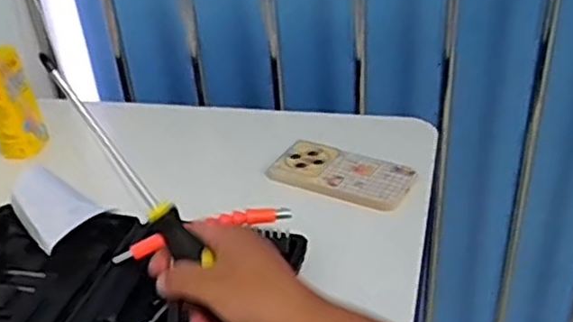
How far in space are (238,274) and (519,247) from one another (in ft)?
3.169

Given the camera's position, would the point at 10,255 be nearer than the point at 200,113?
Yes

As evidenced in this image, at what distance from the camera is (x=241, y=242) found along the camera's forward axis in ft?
1.419

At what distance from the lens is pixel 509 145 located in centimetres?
112.4

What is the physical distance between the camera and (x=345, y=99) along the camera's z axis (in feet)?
3.432

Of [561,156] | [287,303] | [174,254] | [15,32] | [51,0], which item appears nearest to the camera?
[287,303]

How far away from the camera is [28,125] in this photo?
84.8 cm

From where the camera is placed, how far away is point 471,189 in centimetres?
116.1

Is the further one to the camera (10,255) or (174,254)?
(10,255)

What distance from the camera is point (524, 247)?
125.4cm

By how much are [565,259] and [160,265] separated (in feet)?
3.399

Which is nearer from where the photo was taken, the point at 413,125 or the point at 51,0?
the point at 413,125

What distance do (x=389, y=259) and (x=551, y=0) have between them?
479 mm

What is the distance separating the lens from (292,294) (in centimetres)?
40.5

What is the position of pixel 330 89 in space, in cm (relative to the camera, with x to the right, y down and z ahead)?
(6.7, -10.8, 104.0)

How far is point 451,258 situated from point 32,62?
30.66 inches

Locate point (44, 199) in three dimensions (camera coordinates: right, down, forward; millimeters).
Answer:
(-245, 40, 676)

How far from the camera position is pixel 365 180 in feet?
2.433

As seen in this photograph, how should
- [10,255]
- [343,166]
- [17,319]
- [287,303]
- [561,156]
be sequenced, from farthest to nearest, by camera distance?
[561,156] → [343,166] → [10,255] → [17,319] → [287,303]

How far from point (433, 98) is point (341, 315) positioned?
0.683m

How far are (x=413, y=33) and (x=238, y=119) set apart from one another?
288 millimetres

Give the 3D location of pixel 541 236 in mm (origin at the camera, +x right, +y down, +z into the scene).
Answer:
(483, 144, 1256)

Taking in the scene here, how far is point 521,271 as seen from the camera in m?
1.267
